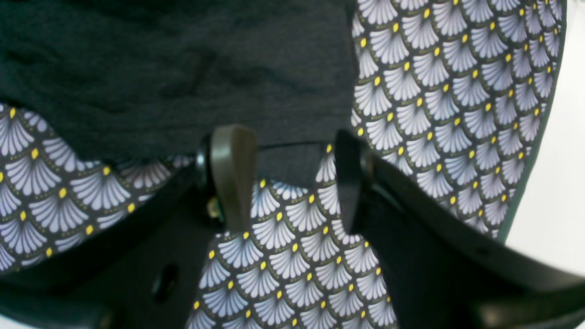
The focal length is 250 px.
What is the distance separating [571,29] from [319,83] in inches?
9.36

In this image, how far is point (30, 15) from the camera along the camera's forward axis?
0.133 meters

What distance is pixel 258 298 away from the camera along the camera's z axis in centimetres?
19.1

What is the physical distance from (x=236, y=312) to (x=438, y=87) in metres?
0.232

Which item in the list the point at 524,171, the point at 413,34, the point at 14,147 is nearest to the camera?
the point at 14,147

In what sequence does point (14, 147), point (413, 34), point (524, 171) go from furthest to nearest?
point (524, 171) > point (413, 34) > point (14, 147)

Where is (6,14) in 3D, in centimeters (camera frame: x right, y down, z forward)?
(-15.4, -8.1, 13.0)

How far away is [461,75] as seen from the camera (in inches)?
7.68

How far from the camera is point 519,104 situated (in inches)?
8.28

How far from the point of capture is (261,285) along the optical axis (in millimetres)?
189

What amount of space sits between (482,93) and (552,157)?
10.8cm

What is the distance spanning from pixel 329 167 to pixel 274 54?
3.42 inches

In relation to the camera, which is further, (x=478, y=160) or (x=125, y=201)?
(x=478, y=160)

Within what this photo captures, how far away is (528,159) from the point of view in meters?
0.223

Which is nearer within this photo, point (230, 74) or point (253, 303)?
point (230, 74)

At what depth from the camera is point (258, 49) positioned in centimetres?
15.7

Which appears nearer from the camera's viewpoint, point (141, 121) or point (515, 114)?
point (141, 121)

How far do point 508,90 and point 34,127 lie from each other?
337 millimetres

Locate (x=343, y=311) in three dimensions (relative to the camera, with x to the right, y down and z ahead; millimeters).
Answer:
(42, 123, 210)

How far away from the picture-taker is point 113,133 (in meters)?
0.146

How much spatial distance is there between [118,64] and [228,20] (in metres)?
0.069

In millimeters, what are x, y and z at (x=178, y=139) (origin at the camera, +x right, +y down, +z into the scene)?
(-70, -16, 153)

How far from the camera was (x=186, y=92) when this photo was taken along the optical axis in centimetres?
15.1
